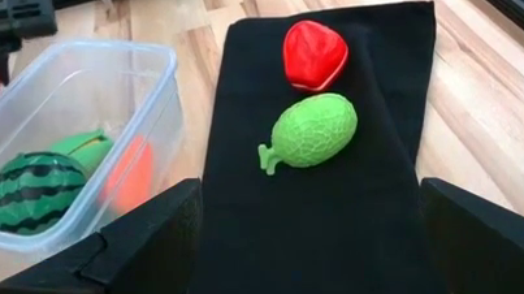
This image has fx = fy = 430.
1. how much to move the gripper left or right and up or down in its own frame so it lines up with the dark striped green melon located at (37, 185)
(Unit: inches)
Left: 6.1 inches / down: 2.7 inches
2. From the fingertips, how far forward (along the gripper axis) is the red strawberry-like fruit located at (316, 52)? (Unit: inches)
10.5 inches
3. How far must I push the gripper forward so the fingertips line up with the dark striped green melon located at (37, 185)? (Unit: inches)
5.0 inches
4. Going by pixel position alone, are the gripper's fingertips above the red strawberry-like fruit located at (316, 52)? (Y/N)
N
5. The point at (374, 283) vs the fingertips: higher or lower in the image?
Lower
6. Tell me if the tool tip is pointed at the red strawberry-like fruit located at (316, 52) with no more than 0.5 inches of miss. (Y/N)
N
